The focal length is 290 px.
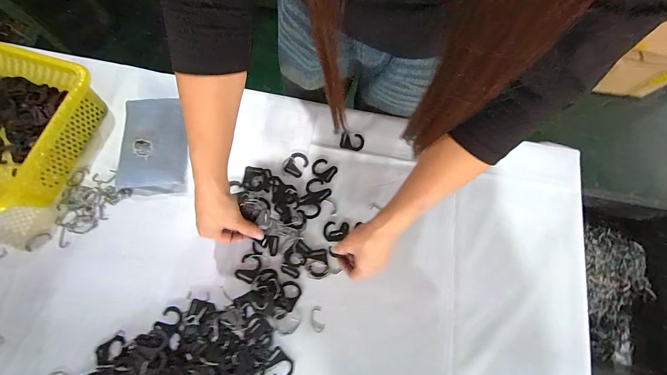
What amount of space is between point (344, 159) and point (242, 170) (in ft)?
0.598

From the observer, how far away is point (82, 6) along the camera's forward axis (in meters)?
1.172

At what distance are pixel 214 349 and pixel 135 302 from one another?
0.147 m

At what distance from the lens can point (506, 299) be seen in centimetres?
46.5

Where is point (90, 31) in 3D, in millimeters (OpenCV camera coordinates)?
(-1036, -666, 1230)

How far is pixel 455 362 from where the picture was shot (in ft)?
1.456

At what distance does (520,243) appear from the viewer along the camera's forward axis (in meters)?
0.493

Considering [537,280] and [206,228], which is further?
[537,280]

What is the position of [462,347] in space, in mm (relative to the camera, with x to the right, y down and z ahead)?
(201, 249, 450)

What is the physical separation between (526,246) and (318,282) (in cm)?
36.0

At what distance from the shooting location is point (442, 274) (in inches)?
18.99

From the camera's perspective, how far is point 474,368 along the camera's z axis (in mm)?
442

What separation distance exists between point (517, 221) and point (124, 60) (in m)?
1.731

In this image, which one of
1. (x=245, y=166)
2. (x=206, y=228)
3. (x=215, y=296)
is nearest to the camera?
(x=206, y=228)

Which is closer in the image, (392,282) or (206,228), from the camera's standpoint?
(206,228)

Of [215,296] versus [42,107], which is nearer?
[215,296]

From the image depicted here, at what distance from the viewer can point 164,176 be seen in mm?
483

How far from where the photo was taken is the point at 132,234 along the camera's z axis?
48.5 centimetres

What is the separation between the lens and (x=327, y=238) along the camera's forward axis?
489 mm

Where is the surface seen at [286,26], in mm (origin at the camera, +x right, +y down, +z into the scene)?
(-76, -262, 468)

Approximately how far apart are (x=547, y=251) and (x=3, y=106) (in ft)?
3.297

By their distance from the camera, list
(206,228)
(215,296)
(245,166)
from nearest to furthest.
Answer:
(206,228), (215,296), (245,166)

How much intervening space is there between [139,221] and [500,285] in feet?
2.009
